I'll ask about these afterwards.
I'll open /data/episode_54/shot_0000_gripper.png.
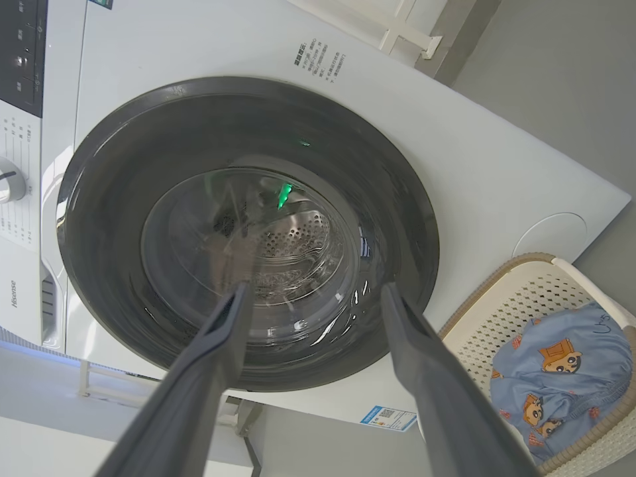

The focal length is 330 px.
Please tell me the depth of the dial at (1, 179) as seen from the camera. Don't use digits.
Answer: three hundred thirty-eight millimetres
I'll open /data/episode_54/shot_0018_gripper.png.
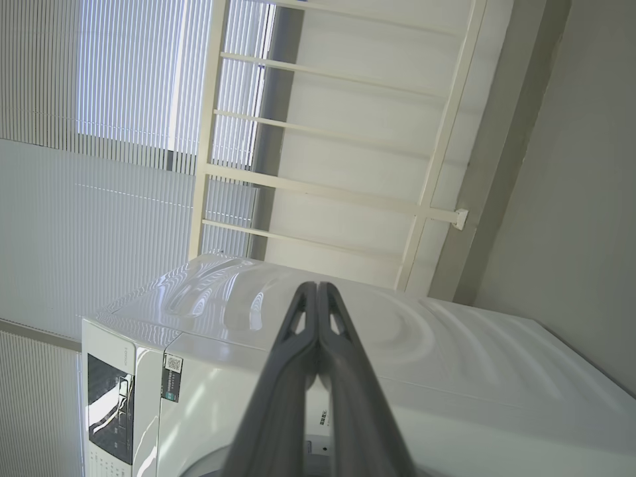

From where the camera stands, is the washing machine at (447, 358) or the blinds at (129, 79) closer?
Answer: the washing machine
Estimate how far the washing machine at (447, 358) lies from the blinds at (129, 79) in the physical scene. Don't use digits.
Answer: one thousand three hundred seventy-two millimetres
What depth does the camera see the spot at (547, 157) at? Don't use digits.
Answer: eight hundred seventy-two millimetres
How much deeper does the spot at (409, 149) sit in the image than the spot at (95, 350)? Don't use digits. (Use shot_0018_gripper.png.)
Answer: six hundred fifty-four millimetres
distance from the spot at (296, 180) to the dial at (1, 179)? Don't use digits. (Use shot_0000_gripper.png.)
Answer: three hundred thirty millimetres
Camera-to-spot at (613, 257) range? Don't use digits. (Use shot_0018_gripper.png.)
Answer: six hundred six millimetres
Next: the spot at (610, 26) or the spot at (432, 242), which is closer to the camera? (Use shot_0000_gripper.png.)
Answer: the spot at (432, 242)
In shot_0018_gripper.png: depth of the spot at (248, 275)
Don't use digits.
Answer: five hundred eighty-three millimetres
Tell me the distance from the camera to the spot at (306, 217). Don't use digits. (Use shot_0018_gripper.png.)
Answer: one thousand one hundred two millimetres
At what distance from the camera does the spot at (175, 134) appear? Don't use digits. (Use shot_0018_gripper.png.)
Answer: one thousand two hundred twenty-five millimetres
